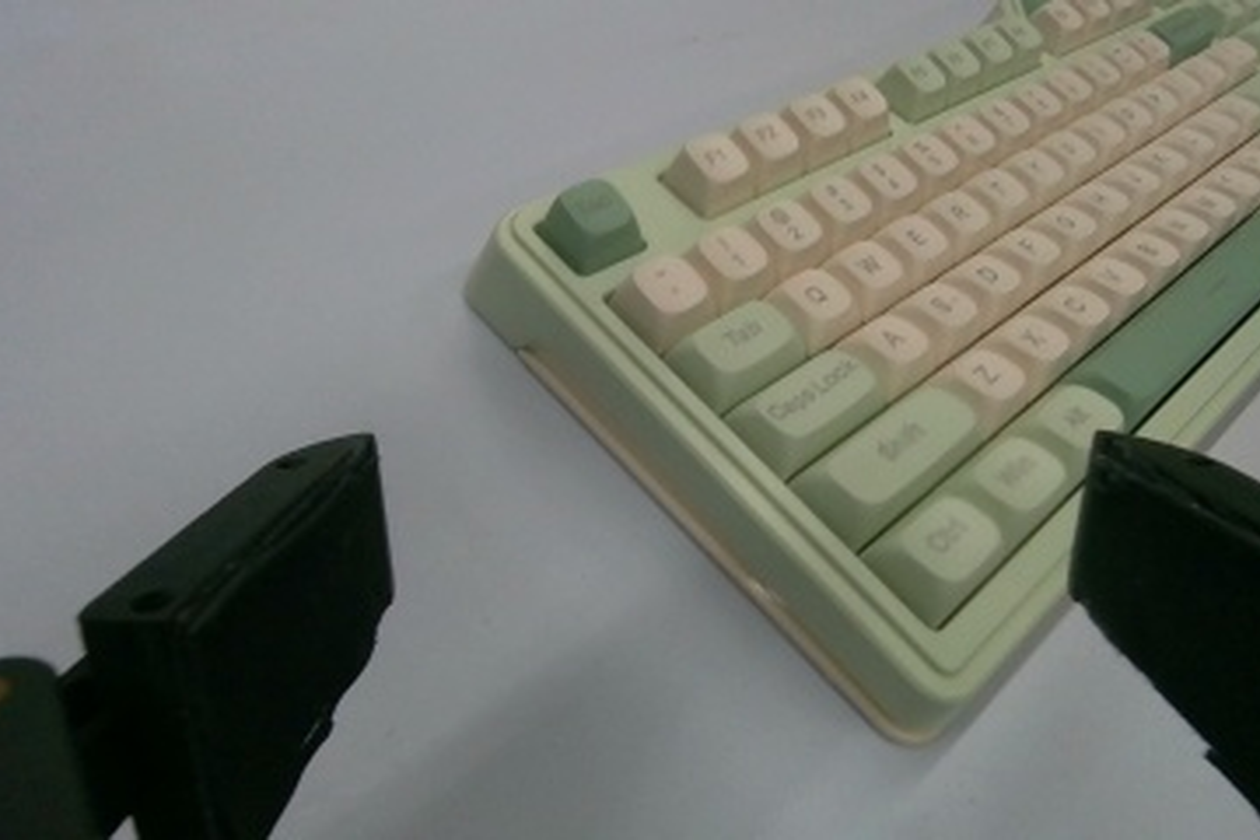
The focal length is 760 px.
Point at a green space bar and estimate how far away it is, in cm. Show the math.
Location: (1153, 351)
Edge pixels: (1177, 283), (1226, 332)
Apparent size = √((1226 - 1177)² + (332 - 283)²) = 69 px
Real size ≈ 1.6 cm
Depth = focal length × real size / apparent size = 760 × 1.6 / 69 = 17.6 cm
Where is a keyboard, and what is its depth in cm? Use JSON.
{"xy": [981, 257], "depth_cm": 18.6}
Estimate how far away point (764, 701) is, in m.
0.143
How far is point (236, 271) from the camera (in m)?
0.202
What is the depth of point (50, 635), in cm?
13.8
